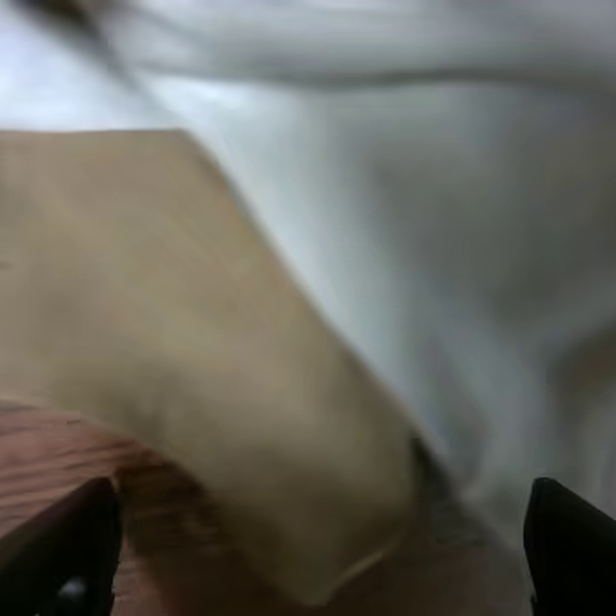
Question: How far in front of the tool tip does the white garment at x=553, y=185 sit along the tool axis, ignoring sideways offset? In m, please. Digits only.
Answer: 0.032

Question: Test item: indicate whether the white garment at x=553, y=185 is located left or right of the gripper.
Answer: right

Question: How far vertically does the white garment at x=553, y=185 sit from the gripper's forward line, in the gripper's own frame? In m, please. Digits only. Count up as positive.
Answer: 0.048

